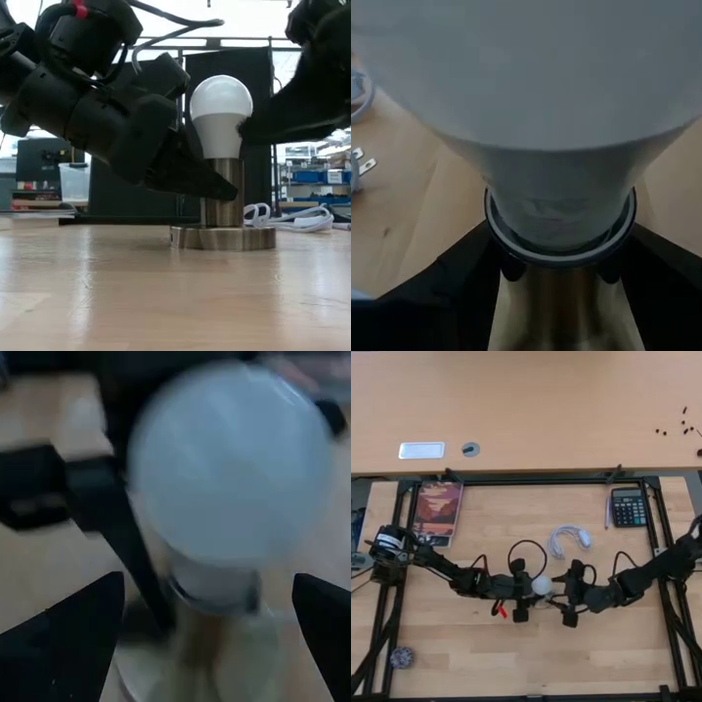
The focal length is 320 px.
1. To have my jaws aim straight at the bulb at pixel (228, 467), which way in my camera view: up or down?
Up
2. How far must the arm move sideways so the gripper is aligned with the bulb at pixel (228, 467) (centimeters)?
Right: 0.3 cm
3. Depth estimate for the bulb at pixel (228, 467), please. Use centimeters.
8.2 cm
